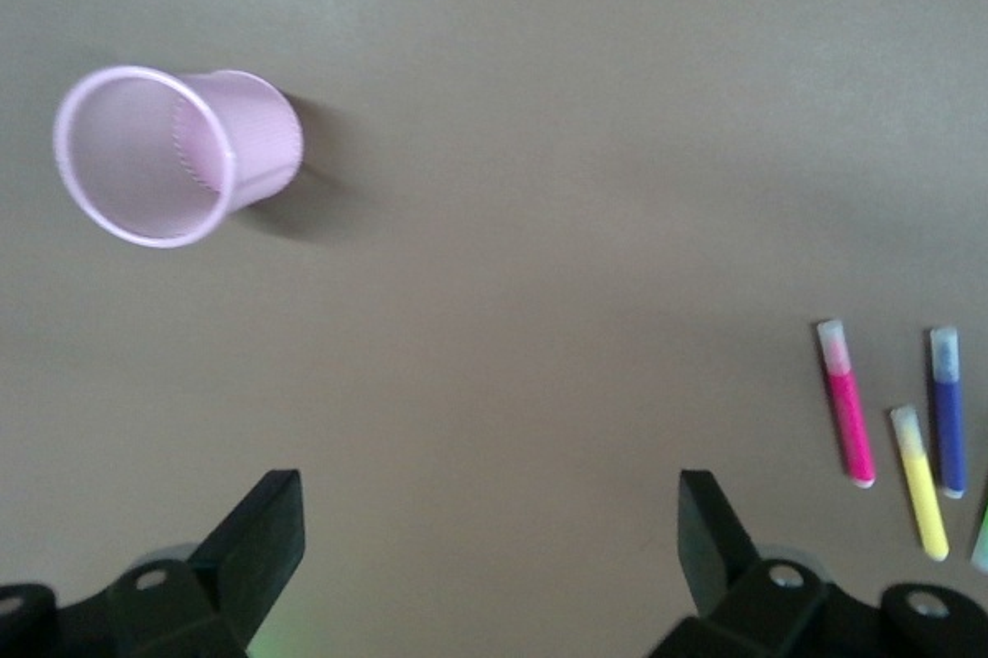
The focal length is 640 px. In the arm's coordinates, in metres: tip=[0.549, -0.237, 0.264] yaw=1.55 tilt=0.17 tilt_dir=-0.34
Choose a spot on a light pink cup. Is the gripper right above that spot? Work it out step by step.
Light pink cup: at (162, 152)
Where the gripper would land: (537, 263)
Offset right in the image ≈ -0.227 m
Offset up in the image ≈ 0.079 m
Image right, in the arm's axes = (cos(yaw), sin(yaw)) = (cos(1.55), sin(1.55)) = (0.021, 1.000)
Image up, in the arm's axes = (-sin(yaw), cos(yaw)) = (-1.000, 0.021)
Move = offset right * image right + offset up * image up = -0.227 * (0.021, 1.000) + 0.079 * (-1.000, 0.021) = (-0.084, -0.225) m
Goal = tip + move = (0.549, -0.237) + (-0.084, -0.225) = (0.465, -0.462) m
Distance to move = sqrt((-0.084)^2 + (-0.225)^2) = 0.240 m
Lined up (within 0.02 m)? 0.240 >= 0.02, so no
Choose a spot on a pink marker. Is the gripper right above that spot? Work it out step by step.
Pink marker: at (832, 333)
Where the gripper would land: (537, 263)
Offset right in the image ≈ 0.196 m
Offset up in the image ≈ -0.048 m
Image right, in the arm's axes = (cos(yaw), sin(yaw)) = (cos(1.55), sin(1.55)) = (0.021, 1.000)
Image up, in the arm's axes = (-sin(yaw), cos(yaw)) = (-1.000, 0.021)
Move = offset right * image right + offset up * image up = 0.196 * (0.021, 1.000) + (-0.048) * (-1.000, 0.021) = (0.052, 0.195) m
Goal = tip + move = (0.549, -0.237) + (0.052, 0.195) = (0.601, -0.042) m
Distance to move = sqrt(0.052^2 + 0.195^2) = 0.202 m
Lined up (within 0.02 m)? 0.202 >= 0.02, so no
